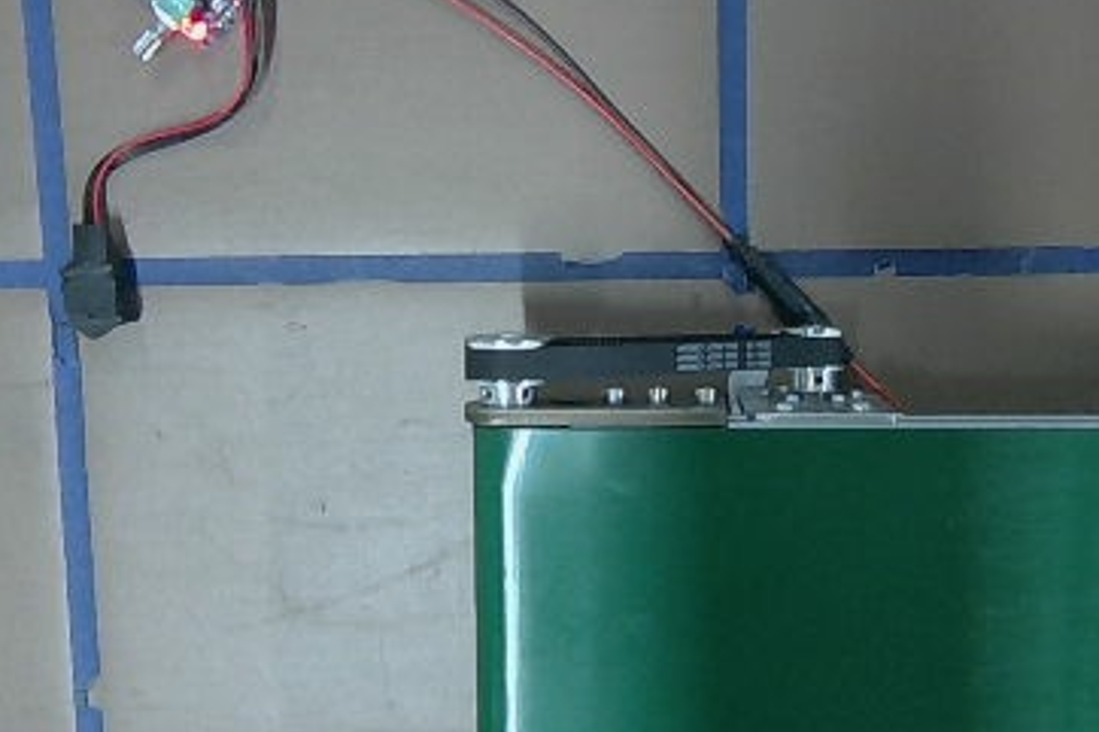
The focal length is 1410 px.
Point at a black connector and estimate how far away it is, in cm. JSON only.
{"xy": [101, 277], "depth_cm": 48.0}
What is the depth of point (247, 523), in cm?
50.8
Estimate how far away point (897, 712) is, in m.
0.446
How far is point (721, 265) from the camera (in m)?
0.499
